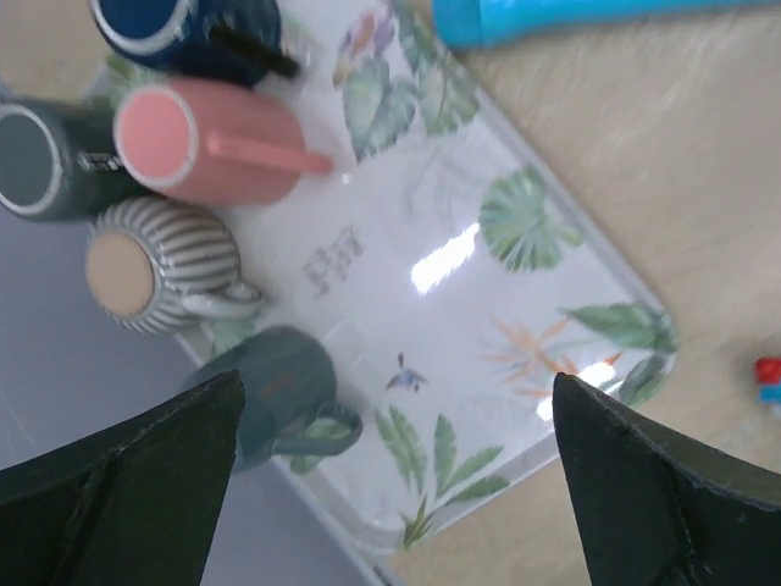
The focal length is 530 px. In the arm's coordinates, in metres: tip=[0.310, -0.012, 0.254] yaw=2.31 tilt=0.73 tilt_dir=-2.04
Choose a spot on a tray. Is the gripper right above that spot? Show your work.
Tray: pixel (433, 259)
Where the gripper would land: (510, 281)
Offset right in the picture ≈ -0.055 m
Offset up in the picture ≈ 0.014 m
Picture right, in the arm's axes = (cos(yaw), sin(yaw)) = (cos(2.31), sin(2.31)) = (-0.674, 0.739)
Picture up, in the arm's axes = (-sin(yaw), cos(yaw)) = (-0.739, -0.674)
Move = offset right × picture right + offset up × picture up = -0.055 × (-0.674, 0.739) + 0.014 × (-0.739, -0.674) = (0.027, -0.050) m
New position = tip + move = (0.310, -0.012) + (0.027, -0.050) = (0.337, -0.062) m
Length of the move = √(0.027² + (-0.050)²) = 0.057 m
Lined up (within 0.02 m)? 0.057 ≥ 0.02, so no
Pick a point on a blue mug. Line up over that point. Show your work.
Blue mug: pixel (210, 39)
Where the gripper would land: (510, 281)
Offset right in the picture ≈ -0.174 m
Offset up in the picture ≈ 0.149 m
Picture right, in the arm's axes = (cos(yaw), sin(yaw)) = (cos(2.31), sin(2.31)) = (-0.674, 0.739)
Picture up, in the arm's axes = (-sin(yaw), cos(yaw)) = (-0.739, -0.674)
Move = offset right × picture right + offset up × picture up = -0.174 × (-0.674, 0.739) + 0.149 × (-0.739, -0.674) = (0.007, -0.229) m
New position = tip + move = (0.310, -0.012) + (0.007, -0.229) = (0.317, -0.241) m
Length of the move = √(0.007² + (-0.229)²) = 0.229 m
Lined up already (within 0.02 m)? 0.229 ≥ 0.02, so no
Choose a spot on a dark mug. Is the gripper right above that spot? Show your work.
Dark mug: pixel (278, 360)
Where the gripper would land: (510, 281)
Offset right in the picture ≈ -0.154 m
Offset up in the picture ≈ -0.057 m
Picture right, in the arm's axes = (cos(yaw), sin(yaw)) = (cos(2.31), sin(2.31)) = (-0.674, 0.739)
Picture up, in the arm's axes = (-sin(yaw), cos(yaw)) = (-0.739, -0.674)
Move = offset right × picture right + offset up × picture up = -0.154 × (-0.674, 0.739) + (-0.057) × (-0.739, -0.674) = (0.146, -0.075) m
New position = tip + move = (0.310, -0.012) + (0.146, -0.075) = (0.456, -0.087) m
Length of the move = √(0.146² + (-0.075)²) = 0.164 m
Lined up (within 0.02 m)? 0.164 ≥ 0.02, so no
